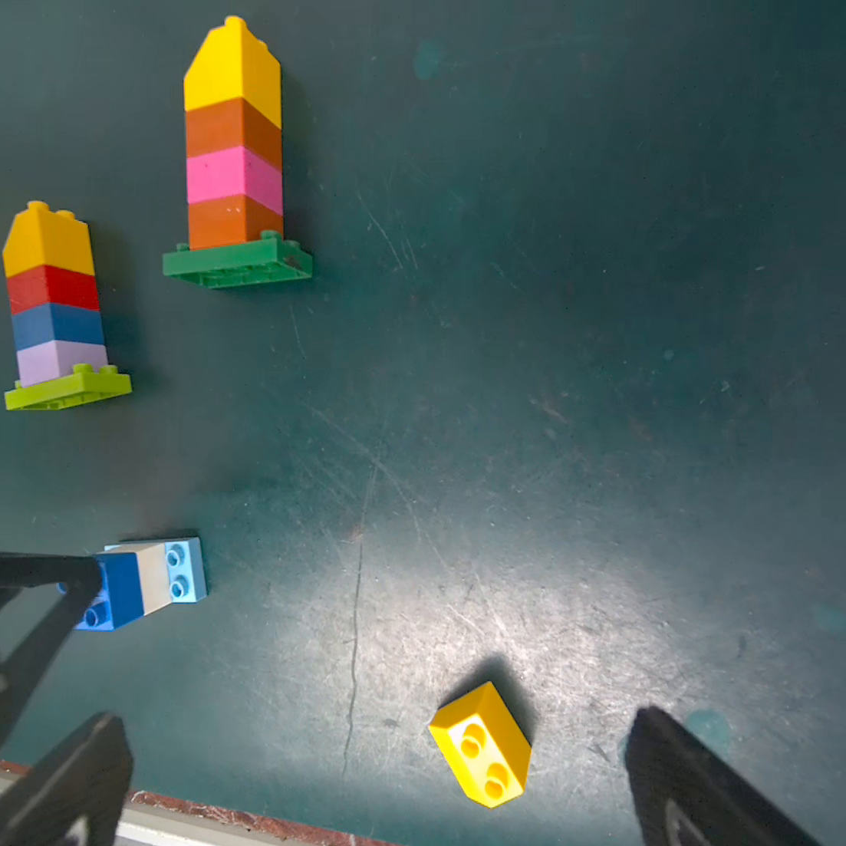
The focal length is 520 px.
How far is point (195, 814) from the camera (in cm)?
30.7
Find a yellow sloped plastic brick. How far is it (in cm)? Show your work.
Location: (235, 65)
Endpoints: (193, 60), (280, 77)
Apparent size = √((280 - 193)² + (77 - 60)²) = 89 px
Actual size ≈ 3.9 cm
Distance = focal length × actual size / apparent size = 520 × 3.9 / 89 = 22.8 cm
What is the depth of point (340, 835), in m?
0.268
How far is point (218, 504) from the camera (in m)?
0.284
